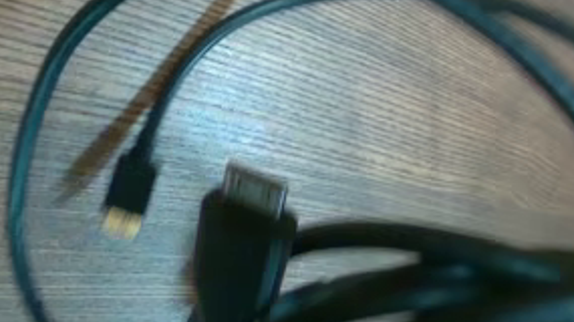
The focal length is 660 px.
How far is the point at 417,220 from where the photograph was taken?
1.225 feet

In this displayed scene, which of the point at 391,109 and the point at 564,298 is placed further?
the point at 391,109

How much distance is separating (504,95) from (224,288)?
312mm

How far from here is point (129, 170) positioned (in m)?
0.221

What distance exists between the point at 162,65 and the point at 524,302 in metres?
0.153

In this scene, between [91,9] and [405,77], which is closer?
[91,9]

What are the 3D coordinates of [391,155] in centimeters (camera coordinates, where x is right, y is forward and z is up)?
(4.9, 33.4, 0.2)

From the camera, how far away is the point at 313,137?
291mm

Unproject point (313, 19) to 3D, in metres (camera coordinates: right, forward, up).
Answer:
(0.009, 0.267, 0.055)

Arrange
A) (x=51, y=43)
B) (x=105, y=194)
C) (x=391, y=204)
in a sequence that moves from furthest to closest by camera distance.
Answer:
(x=391, y=204) > (x=105, y=194) > (x=51, y=43)

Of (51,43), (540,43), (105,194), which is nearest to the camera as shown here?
(51,43)

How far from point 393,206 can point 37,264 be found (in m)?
0.197

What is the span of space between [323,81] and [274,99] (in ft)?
0.088

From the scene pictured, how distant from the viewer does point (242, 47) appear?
246 millimetres

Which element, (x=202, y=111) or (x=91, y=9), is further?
(x=202, y=111)

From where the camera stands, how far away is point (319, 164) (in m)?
0.299

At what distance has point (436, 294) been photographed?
10.8cm

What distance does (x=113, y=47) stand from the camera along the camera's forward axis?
208 millimetres

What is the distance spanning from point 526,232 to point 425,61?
0.201 m

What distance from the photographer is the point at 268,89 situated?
0.862 ft

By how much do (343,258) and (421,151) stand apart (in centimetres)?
6.9

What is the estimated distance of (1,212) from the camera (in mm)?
197

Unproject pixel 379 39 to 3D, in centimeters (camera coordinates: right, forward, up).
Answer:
(3.8, 29.9, 5.2)
